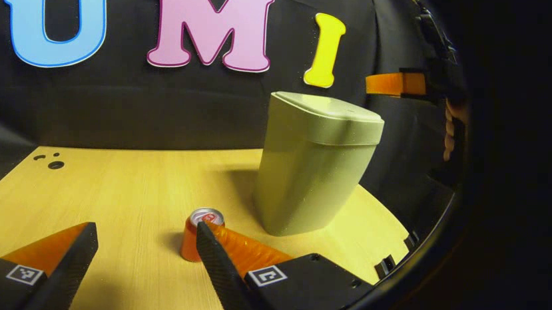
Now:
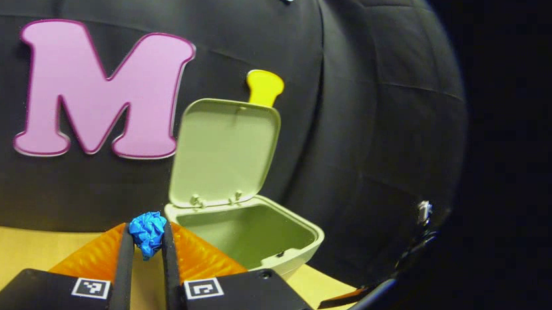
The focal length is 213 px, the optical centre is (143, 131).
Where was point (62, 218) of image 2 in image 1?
[176, 127]
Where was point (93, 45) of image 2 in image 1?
out of view
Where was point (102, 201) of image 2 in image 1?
[211, 110]
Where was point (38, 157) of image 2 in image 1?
[165, 68]
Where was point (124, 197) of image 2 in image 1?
[229, 107]
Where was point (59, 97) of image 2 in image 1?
[183, 23]
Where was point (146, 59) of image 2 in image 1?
[241, 0]
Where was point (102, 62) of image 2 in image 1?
[211, 1]
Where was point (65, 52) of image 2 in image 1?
out of view
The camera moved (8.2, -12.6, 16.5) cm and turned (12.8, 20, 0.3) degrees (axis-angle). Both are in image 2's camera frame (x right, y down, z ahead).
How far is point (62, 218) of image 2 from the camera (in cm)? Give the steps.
Same point in image 1: (176, 127)
Lens distortion: too large to triangulate
Estimated depth ≈ 49.3 cm
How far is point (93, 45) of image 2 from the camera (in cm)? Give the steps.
Same point in image 1: out of view, so can't triangulate
Estimated depth ≈ 38.1 cm
